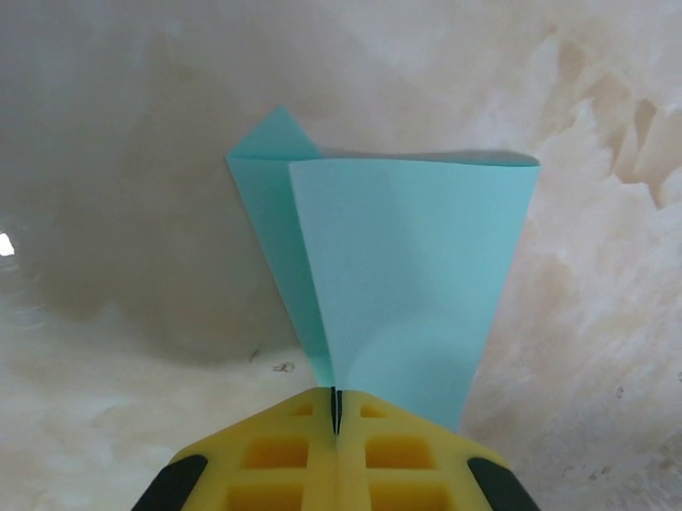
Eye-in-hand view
Q1. What's the distance to point (442, 416) from the camera position (cm)?
A1. About 14.9 cm from the camera.

Q2. I'm checking: point (280, 102) further than 20 cm from the camera?
A2. no

Q3. Range to point (389, 98) (cm)?
A3. Maybe 8.5 cm.

